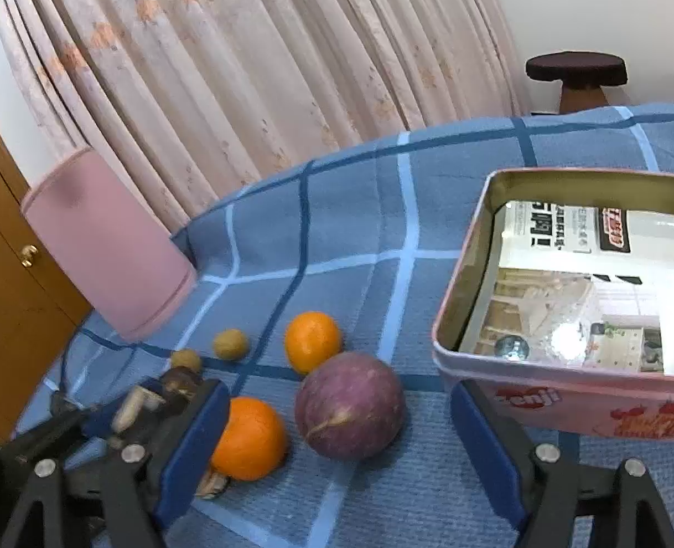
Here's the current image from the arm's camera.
Need depth of the counter at (358,542) from the camera. (in centimetres) A rough figure will do. Answer: Approx. 11 centimetres
depth of the purple round fruit at (350,405)
(in centimetres) A rough figure will do. Answer: Approx. 13 centimetres
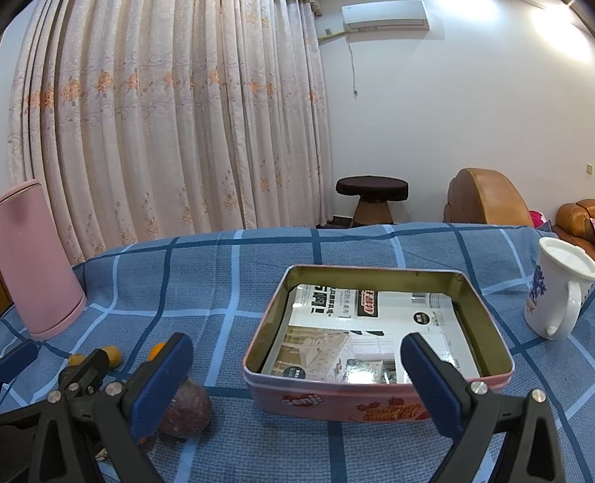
Need depth of the surface at (443,329) from the camera. (in centimetres) A rough figure will do. Answer: Approx. 22 centimetres
depth of the open tin at (385,405)
(in centimetres) A rough figure will do. Answer: Approx. 13 centimetres
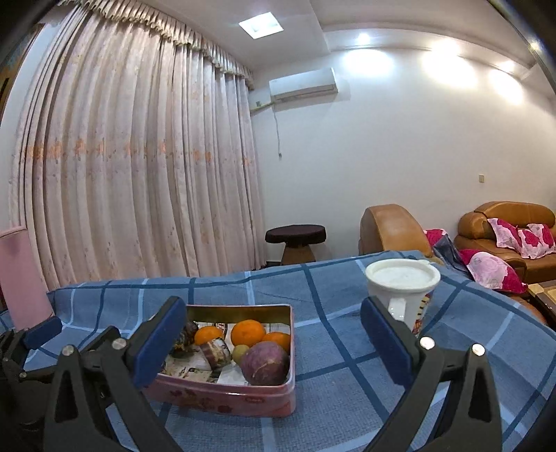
Need depth of the purple round fruit at (265,362) from the camera. (in centimetres) A rough figure will do. Answer: Approx. 17 centimetres
depth of the pink tin at (222,396)
(in centimetres) A rough figure will do. Answer: Approx. 14 centimetres
